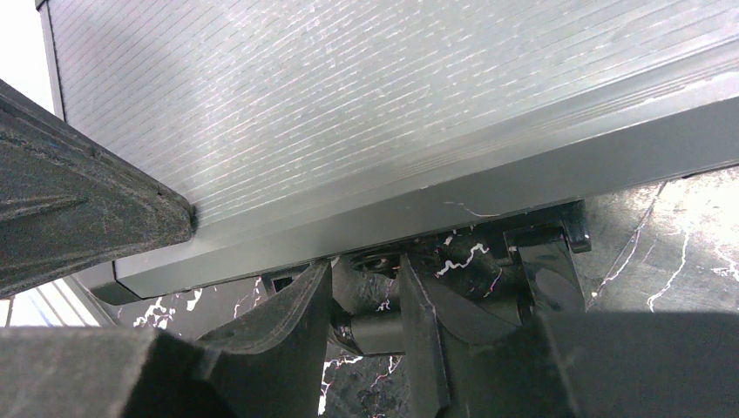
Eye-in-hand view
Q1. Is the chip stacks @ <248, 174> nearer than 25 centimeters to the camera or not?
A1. This photo doesn't show any chip stacks.

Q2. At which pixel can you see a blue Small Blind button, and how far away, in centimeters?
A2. This photo doesn't show any blue Small Blind button.

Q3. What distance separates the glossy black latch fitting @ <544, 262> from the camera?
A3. 14.2 centimeters

